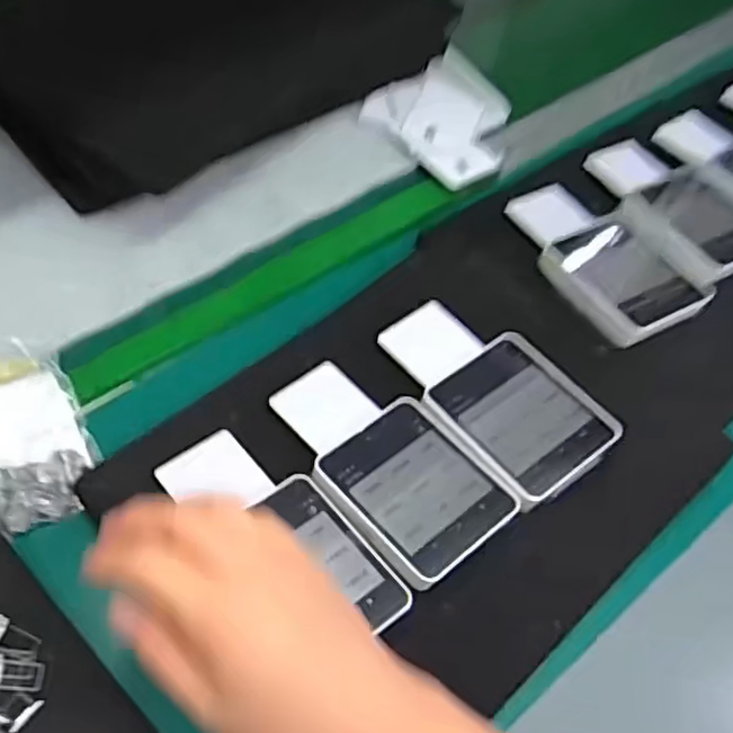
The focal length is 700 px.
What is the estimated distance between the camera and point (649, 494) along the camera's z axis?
0.471 m

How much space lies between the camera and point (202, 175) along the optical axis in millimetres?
534

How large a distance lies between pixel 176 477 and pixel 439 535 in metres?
0.155

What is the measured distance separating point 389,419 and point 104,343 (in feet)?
0.619

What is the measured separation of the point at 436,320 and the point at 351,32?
24.0 cm

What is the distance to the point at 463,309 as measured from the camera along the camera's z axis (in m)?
0.518

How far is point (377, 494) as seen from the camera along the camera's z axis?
40.8 cm

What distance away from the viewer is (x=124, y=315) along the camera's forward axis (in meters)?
0.452

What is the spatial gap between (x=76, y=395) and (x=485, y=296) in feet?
0.964

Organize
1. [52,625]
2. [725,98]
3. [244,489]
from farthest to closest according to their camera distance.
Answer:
[725,98] > [244,489] > [52,625]

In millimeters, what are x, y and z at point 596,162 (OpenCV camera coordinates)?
(180, -159, 668)

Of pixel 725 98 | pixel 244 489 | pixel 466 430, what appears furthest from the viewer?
pixel 725 98

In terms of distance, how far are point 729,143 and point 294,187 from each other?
0.390m

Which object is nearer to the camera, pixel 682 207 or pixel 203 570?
pixel 203 570

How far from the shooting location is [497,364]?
48.9 cm

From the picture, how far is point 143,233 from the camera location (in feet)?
1.642

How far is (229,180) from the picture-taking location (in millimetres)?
539

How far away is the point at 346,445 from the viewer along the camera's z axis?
42.6 centimetres

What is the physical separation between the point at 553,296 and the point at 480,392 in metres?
0.123

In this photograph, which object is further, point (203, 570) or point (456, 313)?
point (456, 313)

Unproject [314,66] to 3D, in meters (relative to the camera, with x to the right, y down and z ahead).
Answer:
(-0.047, -0.218, 0.569)

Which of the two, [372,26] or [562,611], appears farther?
[372,26]

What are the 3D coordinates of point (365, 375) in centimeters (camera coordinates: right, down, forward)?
(-0.5, 1.0, 46.5)
